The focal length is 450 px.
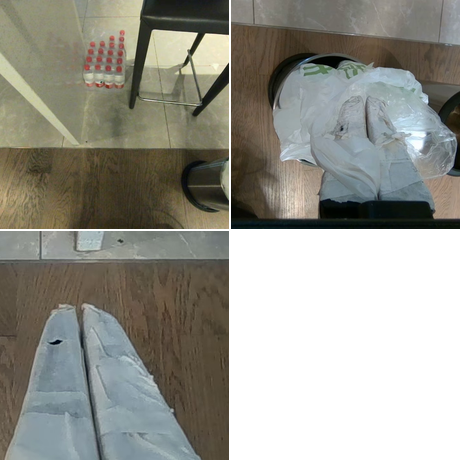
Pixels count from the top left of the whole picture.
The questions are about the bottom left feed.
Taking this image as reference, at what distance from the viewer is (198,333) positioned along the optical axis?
0.755m

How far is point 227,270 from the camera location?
79.7 cm

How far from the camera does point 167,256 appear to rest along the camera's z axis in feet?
2.590

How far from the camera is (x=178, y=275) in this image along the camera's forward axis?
0.781m

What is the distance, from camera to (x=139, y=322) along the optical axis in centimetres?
74.6

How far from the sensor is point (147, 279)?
77.1 centimetres

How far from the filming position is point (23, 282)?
73.7 centimetres

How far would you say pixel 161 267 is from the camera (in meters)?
0.782
